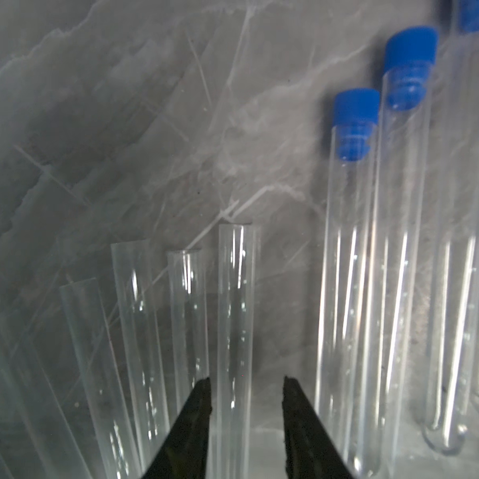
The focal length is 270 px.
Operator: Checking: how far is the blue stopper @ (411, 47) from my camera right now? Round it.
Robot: From the lens, the blue stopper @ (411, 47) is about 3 inches away.
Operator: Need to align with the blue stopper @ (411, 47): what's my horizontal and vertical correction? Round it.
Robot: In the plane perpendicular to the gripper's axis, the tool must move to align with the blue stopper @ (411, 47) by 2 inches right and 4 inches up.
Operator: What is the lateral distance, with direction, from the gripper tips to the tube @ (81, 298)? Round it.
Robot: The TCP must translate sideways to align with the tube @ (81, 298), by 3 inches left.
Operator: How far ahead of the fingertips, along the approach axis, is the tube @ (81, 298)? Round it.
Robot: Measured along the approach axis, the fingertips are short of the tube @ (81, 298) by 2 inches.
